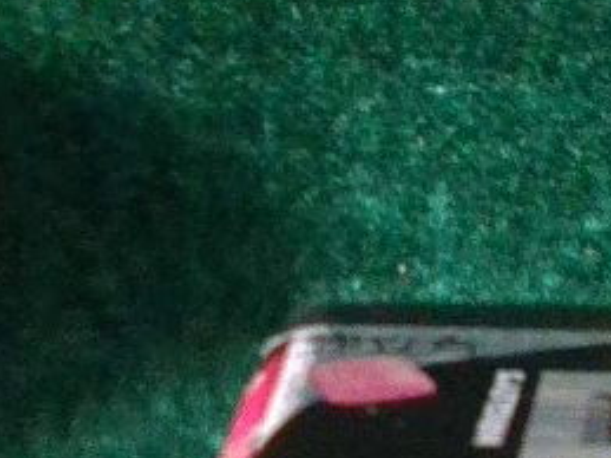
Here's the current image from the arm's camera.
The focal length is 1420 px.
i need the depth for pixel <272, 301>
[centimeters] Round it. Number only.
24

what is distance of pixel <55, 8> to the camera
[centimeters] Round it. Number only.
23

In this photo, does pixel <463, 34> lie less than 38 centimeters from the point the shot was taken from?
Yep.

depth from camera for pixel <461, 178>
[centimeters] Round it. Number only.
23

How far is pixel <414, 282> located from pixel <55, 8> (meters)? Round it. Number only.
0.07

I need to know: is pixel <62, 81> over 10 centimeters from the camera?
Yep.

